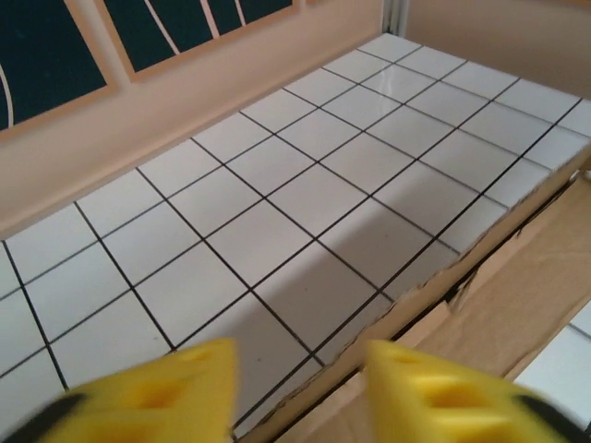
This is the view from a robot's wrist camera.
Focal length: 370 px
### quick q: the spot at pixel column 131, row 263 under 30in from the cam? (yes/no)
yes

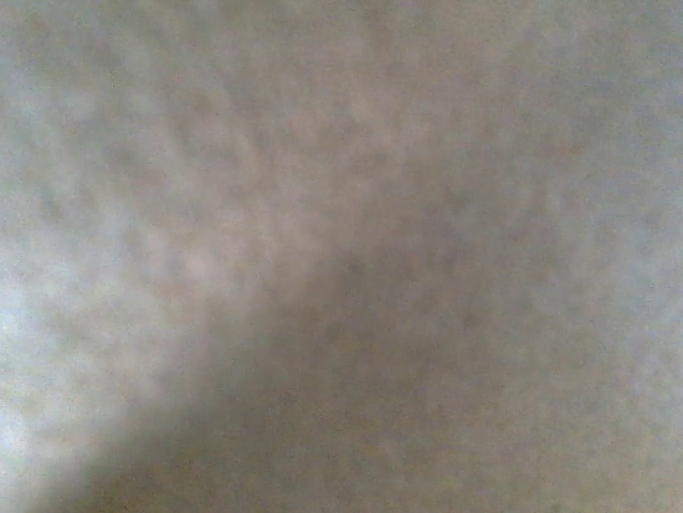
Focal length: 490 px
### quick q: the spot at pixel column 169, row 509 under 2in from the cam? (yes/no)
yes

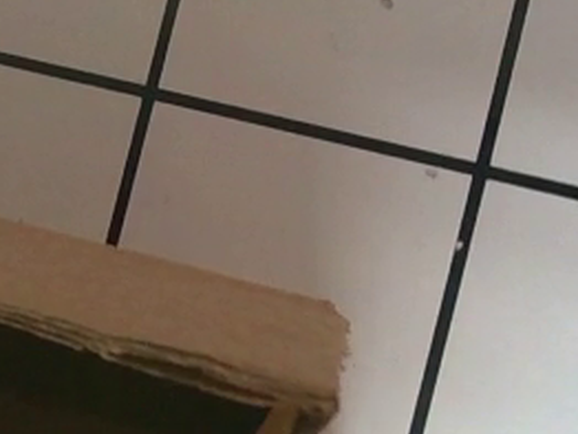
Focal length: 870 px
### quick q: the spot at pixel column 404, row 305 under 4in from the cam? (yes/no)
no

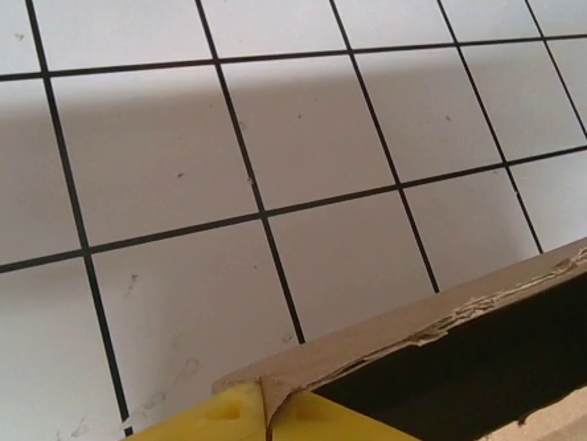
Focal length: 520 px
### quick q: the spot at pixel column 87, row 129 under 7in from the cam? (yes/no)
no

